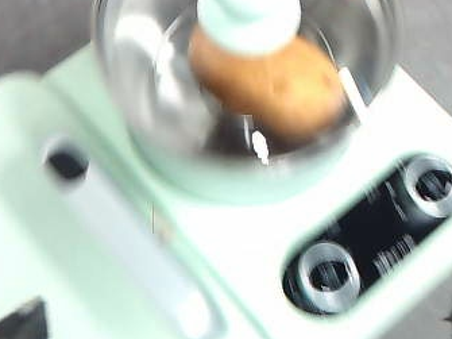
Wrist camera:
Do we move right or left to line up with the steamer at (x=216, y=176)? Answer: left
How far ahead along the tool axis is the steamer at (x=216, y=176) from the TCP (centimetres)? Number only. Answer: 18
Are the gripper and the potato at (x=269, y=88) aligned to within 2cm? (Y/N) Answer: Y
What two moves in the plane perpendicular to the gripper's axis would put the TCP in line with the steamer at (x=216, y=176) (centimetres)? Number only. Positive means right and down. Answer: [-2, 4]
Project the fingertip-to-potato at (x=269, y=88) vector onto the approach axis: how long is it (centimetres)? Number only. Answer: 20
